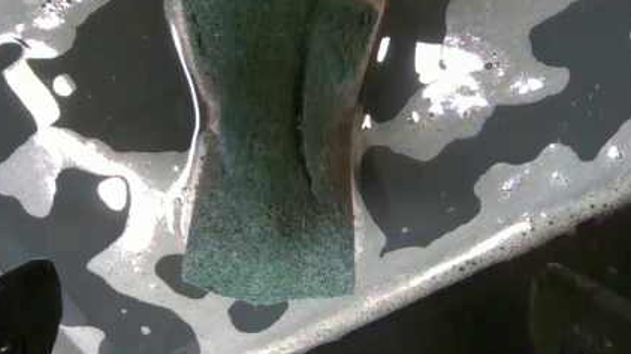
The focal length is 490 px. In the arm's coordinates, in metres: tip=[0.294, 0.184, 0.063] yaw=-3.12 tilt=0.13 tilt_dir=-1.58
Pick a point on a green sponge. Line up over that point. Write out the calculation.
Green sponge: pixel (275, 121)
Spot straight below the gripper: (292, 198)
Offset right in the picture ≈ -0.005 m
Offset up in the picture ≈ 0.022 m
Picture right, in the arm's axes = (cos(yaw), sin(yaw)) = (cos(-3.12), sin(-3.12)) = (-1.000, -0.022)
Picture up, in the arm's axes = (-sin(yaw), cos(yaw)) = (0.022, -1.000)
Move = offset right * picture right + offset up * picture up = -0.005 * (-1.000, -0.022) + 0.022 * (0.022, -1.000) = (0.005, -0.022) m
Target = tip + move = (0.294, 0.184) + (0.005, -0.022) = (0.299, 0.162) m
Length of the move = sqrt(0.005^2 + (-0.022)^2) = 0.023 m
Lined up before the move (within 0.02 m)? 0.023 >= 0.02, so no
